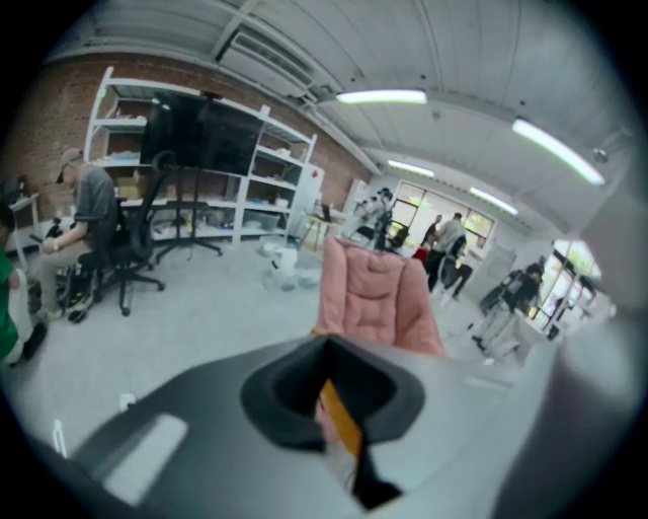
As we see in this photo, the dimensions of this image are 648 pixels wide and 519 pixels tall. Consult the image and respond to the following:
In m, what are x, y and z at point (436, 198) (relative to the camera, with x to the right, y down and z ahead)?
(3.578, -1.988, 4.063)

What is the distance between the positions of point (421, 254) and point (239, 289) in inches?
113.23

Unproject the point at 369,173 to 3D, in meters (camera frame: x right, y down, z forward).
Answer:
(1.588, -3.136, 5.005)

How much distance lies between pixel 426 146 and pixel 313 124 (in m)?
2.455

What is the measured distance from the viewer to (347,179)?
4342mm

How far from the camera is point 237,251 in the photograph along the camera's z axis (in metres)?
1.948

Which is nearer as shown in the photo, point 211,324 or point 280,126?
point 211,324

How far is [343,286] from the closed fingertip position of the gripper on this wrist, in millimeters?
502

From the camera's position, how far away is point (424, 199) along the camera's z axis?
4.288m

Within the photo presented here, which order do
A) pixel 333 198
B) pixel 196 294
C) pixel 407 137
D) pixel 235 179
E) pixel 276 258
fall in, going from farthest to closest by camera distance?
pixel 333 198 → pixel 407 137 → pixel 235 179 → pixel 276 258 → pixel 196 294

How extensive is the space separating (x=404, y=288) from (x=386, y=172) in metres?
5.372

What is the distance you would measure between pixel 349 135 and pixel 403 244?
3.758 meters

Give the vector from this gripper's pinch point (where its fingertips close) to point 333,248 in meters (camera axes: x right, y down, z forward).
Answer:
(0.025, -0.098, 0.499)

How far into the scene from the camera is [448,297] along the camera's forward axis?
2917 mm

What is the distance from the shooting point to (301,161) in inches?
92.30

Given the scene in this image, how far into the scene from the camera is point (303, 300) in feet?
5.136

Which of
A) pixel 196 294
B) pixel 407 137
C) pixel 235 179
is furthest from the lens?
pixel 407 137

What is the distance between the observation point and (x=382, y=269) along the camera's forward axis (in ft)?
2.391

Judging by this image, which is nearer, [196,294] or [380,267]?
[380,267]

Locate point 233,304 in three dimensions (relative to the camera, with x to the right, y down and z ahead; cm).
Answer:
(-80.3, 39.0, 118.9)

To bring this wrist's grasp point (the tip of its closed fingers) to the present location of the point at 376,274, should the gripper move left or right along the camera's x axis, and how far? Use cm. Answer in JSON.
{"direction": "right", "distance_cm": 23.9}

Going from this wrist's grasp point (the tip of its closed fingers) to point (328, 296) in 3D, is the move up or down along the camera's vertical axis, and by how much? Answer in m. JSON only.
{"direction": "down", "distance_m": 0.071}

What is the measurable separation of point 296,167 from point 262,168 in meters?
0.613

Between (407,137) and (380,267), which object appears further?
(407,137)

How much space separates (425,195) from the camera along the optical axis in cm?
423.3

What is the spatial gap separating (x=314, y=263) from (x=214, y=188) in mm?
2049

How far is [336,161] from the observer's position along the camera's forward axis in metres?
3.646
